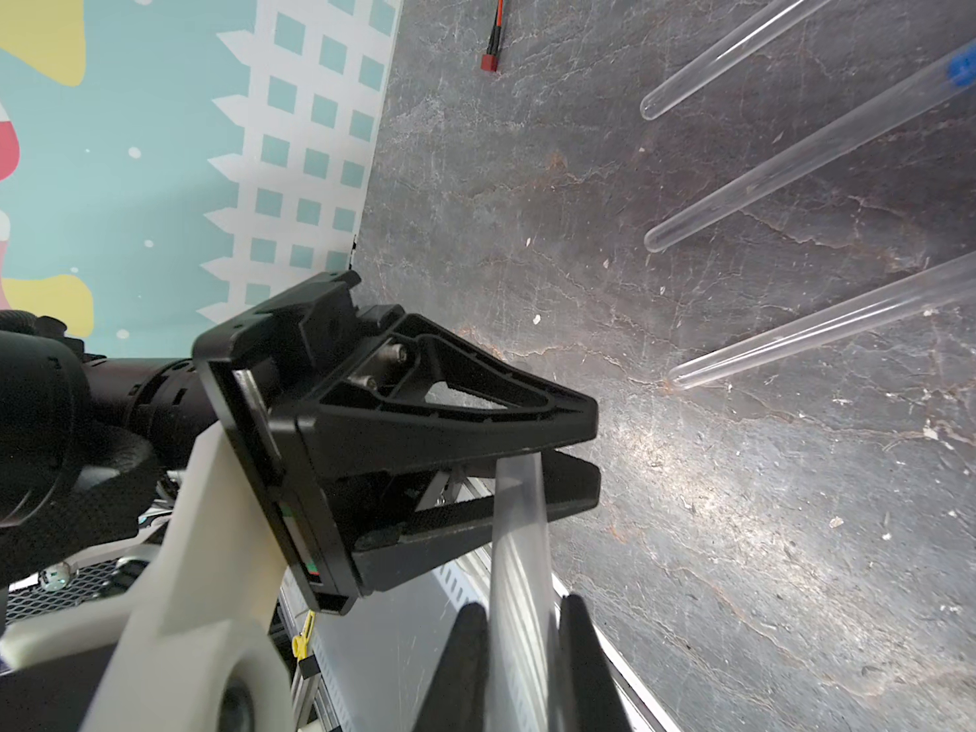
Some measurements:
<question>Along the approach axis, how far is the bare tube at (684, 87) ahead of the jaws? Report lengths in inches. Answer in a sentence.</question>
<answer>Ignoring sideways offset, the bare tube at (684, 87) is ahead of the fingertips along the gripper's axis by 9.8in.</answer>
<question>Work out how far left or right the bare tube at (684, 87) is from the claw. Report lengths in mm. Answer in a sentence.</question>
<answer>Seen from the wrist camera, the bare tube at (684, 87) is offset from the fingertips by 100mm to the right.</answer>
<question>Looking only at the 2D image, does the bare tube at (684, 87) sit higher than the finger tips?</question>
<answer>Yes.</answer>
